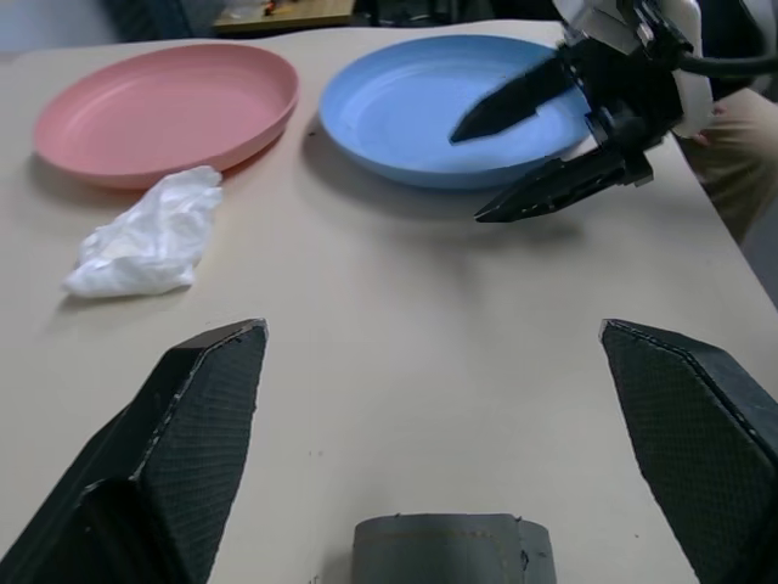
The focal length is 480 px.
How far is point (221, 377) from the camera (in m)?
0.078
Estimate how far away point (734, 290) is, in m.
0.230
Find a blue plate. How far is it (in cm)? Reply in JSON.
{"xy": [393, 108], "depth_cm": 36.0}
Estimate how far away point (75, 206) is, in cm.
31.5
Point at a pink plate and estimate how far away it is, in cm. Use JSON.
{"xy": [174, 134], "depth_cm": 35.5}
